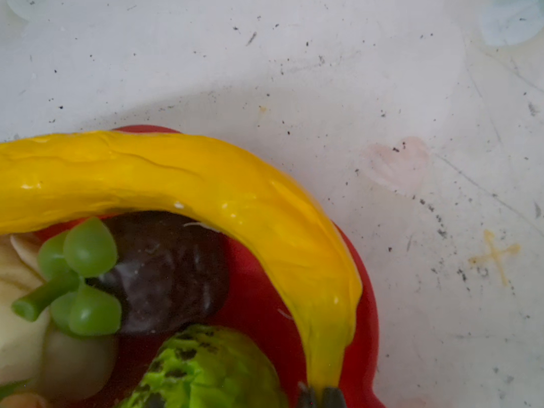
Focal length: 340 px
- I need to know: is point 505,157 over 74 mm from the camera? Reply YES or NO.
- YES
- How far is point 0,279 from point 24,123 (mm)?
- 143 mm
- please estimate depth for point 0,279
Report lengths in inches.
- 5.8 in
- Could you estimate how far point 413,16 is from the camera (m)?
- 0.205 m
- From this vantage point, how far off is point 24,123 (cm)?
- 25.3 cm
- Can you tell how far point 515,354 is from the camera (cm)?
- 14.2 cm
